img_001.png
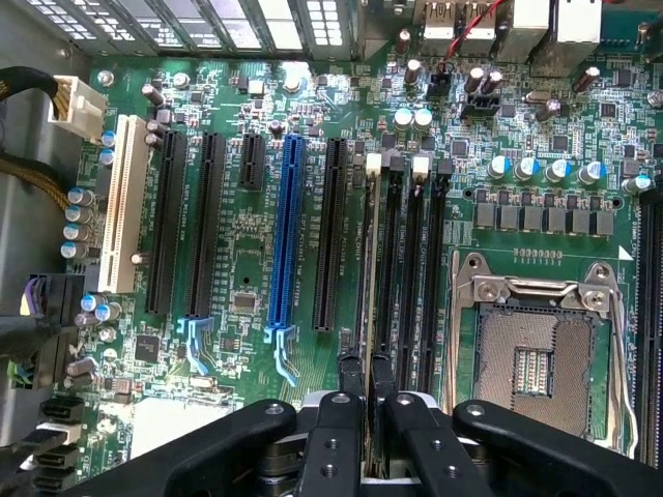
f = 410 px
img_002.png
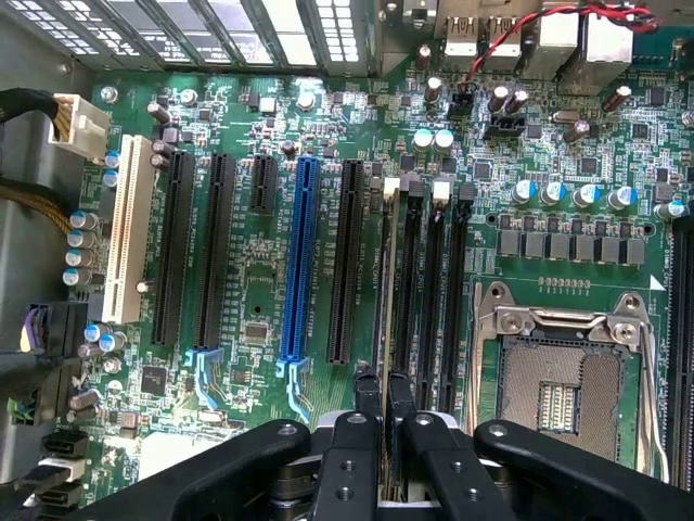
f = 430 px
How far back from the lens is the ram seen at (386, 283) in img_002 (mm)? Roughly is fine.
191mm
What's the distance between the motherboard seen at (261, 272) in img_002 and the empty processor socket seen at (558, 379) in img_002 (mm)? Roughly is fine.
139mm
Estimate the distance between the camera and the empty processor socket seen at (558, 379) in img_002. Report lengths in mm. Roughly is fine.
181mm
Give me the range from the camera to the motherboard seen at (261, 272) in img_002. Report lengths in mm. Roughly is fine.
200mm
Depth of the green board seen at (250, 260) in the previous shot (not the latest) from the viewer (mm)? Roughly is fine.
200mm
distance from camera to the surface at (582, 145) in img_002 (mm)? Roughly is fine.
188mm
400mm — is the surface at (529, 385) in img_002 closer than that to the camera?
yes
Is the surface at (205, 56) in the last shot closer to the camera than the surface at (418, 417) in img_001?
no
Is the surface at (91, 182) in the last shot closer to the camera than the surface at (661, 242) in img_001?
no
